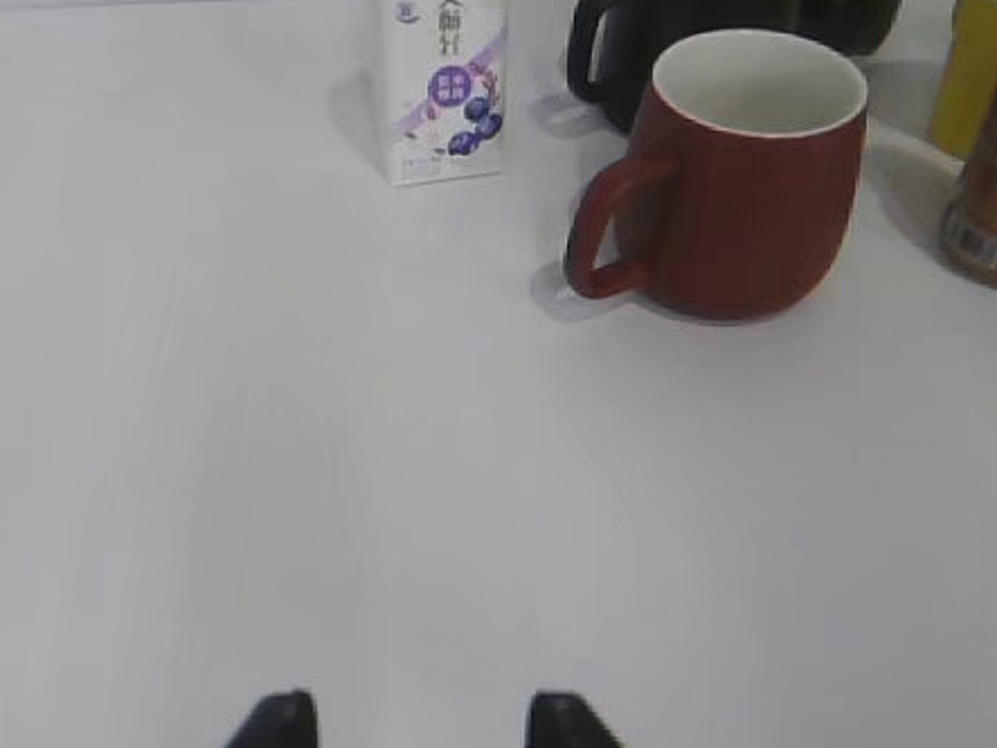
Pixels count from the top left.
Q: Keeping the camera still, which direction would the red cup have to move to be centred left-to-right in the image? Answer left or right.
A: Left
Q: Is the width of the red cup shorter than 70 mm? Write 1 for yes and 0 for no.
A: 0
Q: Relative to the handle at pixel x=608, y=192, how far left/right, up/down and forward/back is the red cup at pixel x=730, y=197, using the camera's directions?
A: 42 mm right; 4 mm down; 7 mm back
